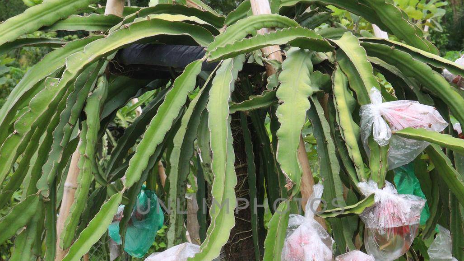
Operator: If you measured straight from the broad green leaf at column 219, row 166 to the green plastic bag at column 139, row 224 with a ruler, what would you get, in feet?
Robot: 1.8 feet
